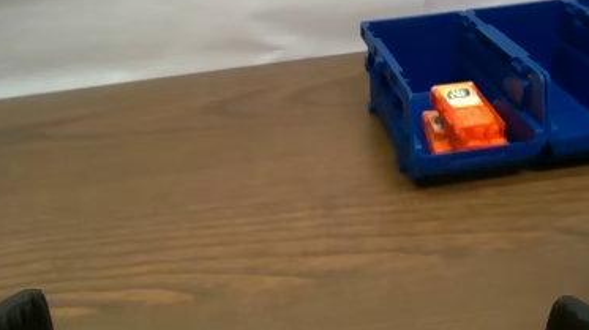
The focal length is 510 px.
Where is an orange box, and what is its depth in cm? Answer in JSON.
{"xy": [476, 125], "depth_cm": 38.0}
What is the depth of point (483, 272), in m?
0.31
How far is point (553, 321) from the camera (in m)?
0.09
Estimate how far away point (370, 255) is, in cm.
33.8
